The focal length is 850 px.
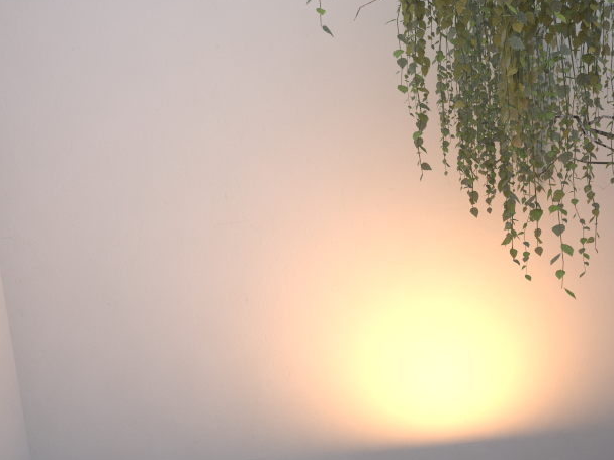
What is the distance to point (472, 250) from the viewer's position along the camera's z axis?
307 centimetres

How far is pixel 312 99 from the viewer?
319 cm

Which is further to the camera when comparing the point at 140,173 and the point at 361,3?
the point at 140,173

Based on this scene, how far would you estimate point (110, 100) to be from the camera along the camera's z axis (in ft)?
11.0

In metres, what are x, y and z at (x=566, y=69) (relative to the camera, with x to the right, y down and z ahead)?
(0.66, -0.44, 2.24)

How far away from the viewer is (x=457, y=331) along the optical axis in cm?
309

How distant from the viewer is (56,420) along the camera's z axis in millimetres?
3448

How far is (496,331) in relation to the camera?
10.0ft

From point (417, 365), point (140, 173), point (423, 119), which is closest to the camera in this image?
point (423, 119)

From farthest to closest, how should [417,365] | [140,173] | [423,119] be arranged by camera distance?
[140,173] > [417,365] > [423,119]

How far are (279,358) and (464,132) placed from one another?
111cm

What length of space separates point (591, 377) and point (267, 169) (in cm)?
139

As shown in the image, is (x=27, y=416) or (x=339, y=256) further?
(x=27, y=416)

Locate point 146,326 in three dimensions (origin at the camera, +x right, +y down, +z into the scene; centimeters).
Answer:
(-56, 36, 336)

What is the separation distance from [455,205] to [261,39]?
0.87m

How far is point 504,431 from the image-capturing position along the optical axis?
120 inches

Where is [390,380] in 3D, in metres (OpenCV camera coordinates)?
(0.30, 0.55, 3.15)

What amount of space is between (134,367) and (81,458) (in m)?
0.40

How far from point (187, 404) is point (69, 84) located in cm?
118

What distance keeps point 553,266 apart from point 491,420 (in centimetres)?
62

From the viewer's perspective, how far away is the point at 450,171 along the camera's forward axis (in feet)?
10.1

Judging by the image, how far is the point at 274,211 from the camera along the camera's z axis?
3.23 m

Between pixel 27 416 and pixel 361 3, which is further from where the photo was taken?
pixel 27 416
